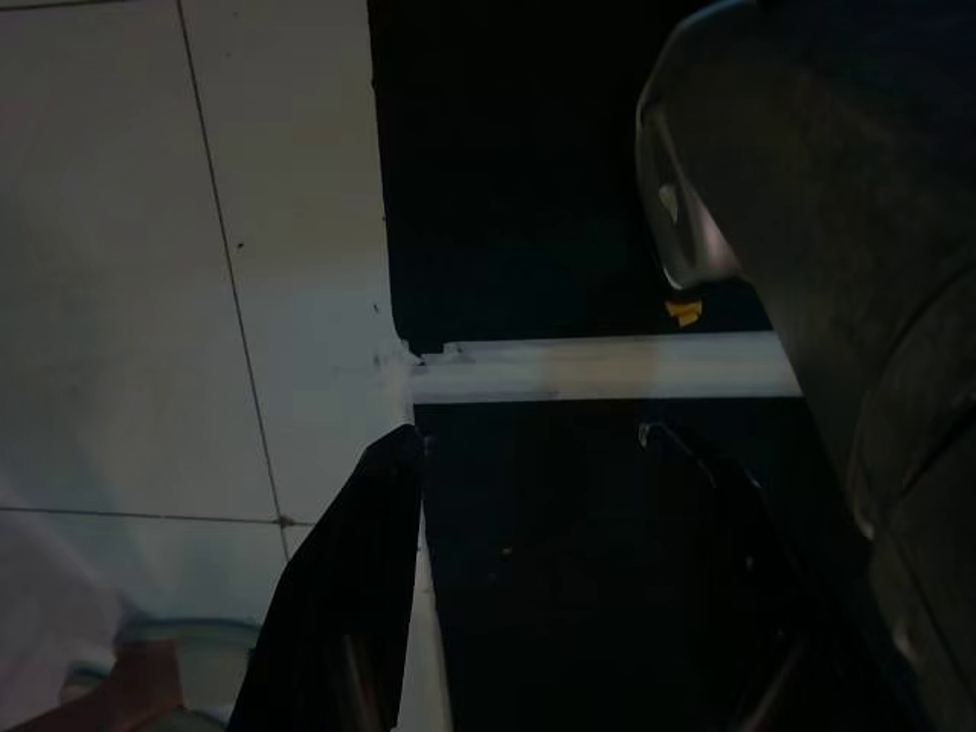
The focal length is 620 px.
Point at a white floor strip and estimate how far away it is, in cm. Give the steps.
Position in the image: (726, 365)
Edge pixels: (604, 338), (605, 398)
Size in the image = √((605 − 604)² + (398 − 338)²) = 60 px
Physical size ≈ 6.7 cm
Distance = focal length × physical size / size in the image = 620 × 6.7 / 60 = 69.2 cm
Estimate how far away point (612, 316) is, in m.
0.635
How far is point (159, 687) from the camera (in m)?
0.908
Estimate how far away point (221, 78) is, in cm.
62.3
